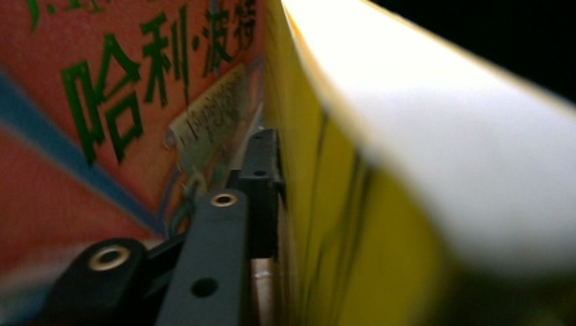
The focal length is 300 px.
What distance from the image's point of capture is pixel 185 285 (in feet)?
0.173

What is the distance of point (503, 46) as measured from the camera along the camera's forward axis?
3.015 feet

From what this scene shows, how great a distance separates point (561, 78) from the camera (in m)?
0.800

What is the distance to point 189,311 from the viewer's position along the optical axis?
0.158 feet

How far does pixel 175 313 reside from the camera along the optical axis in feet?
0.156
